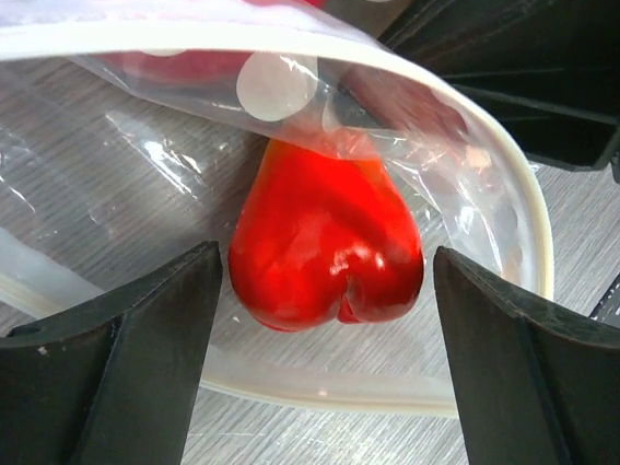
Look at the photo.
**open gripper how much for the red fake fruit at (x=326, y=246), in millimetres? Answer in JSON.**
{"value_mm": 61}

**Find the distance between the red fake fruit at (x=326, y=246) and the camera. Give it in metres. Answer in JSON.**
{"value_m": 0.130}

